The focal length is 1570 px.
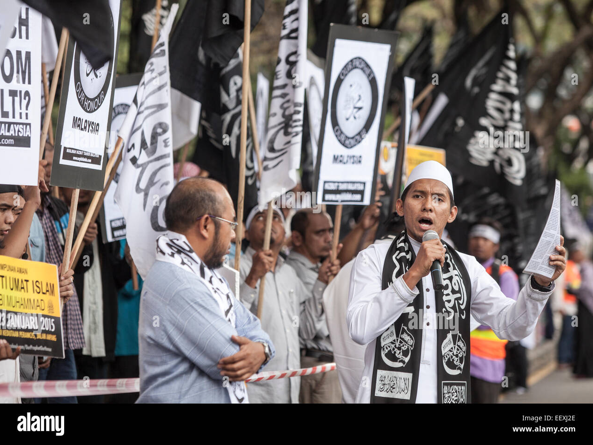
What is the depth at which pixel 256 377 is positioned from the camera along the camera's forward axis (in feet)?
29.3

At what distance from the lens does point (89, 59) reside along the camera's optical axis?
6.67 m

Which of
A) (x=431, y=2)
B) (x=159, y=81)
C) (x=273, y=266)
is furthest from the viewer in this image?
(x=431, y=2)

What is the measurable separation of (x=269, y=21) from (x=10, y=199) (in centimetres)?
2068

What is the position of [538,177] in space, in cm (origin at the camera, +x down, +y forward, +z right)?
(-65, 2241, 347)

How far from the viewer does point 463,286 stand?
26.5 ft

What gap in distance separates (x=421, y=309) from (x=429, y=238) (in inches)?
16.5

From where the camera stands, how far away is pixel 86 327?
11.4 meters

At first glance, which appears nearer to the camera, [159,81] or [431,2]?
[159,81]

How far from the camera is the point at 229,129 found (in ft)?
40.2

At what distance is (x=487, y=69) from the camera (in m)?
17.3

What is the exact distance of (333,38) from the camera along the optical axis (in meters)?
12.1

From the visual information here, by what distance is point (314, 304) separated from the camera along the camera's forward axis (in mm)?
12625

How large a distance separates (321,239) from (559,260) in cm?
612

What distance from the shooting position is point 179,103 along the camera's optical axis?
1244 centimetres

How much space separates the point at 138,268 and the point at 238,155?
2.95m

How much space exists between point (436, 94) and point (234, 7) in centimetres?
748

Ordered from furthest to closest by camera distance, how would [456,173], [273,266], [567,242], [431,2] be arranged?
[431,2] > [567,242] > [456,173] > [273,266]

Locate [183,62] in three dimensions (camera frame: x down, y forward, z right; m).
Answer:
(-1.24, 12.10, -0.87)

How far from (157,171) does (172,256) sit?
2924 mm

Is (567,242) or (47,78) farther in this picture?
(567,242)

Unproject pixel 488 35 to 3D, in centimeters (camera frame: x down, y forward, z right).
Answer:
(-207, 1738, 213)

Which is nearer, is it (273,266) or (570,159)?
(273,266)
